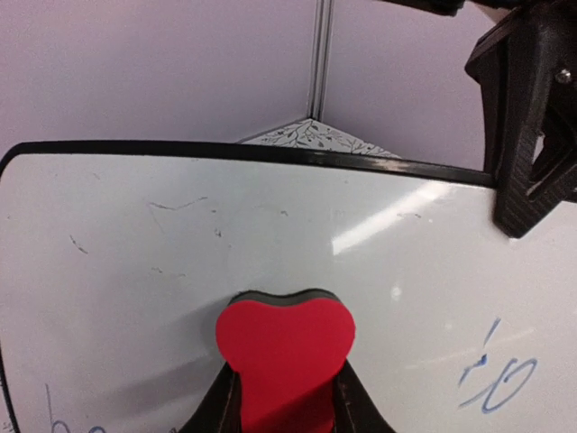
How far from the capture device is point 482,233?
95mm

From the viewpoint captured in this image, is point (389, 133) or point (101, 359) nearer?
point (101, 359)

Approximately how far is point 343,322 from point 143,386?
83mm

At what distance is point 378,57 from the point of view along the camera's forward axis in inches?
24.17

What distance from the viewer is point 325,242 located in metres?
0.098

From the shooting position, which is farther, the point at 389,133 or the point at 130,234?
the point at 389,133

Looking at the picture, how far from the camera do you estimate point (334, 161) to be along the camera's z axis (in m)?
0.098

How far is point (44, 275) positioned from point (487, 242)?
174mm

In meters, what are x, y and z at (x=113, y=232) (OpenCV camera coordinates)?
(-0.062, 0.007, 0.098)

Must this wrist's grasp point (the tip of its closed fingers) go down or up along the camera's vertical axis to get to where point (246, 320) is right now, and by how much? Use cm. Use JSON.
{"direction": "up", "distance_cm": 2.3}

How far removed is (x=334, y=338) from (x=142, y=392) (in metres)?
0.082

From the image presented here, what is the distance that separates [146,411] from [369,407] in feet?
0.296

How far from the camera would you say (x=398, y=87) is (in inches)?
24.01

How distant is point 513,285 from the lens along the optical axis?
0.093 metres

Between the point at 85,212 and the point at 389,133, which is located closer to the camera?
the point at 85,212

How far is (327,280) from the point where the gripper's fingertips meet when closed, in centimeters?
3.3

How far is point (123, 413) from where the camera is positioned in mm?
98

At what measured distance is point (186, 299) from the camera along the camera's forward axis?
99mm

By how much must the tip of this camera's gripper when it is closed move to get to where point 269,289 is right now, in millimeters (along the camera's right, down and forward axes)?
(-6, -27, 5)

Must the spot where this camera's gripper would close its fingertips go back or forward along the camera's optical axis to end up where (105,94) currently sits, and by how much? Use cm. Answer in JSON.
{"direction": "forward", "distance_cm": 30.8}

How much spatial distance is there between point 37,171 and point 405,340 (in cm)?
15.9

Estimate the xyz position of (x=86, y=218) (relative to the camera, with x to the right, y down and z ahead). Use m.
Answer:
(-0.075, 0.002, 0.098)

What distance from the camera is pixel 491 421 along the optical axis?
90 mm

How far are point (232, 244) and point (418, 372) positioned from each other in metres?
0.082

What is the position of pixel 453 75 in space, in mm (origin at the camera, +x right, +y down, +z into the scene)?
(334, -274, 511)
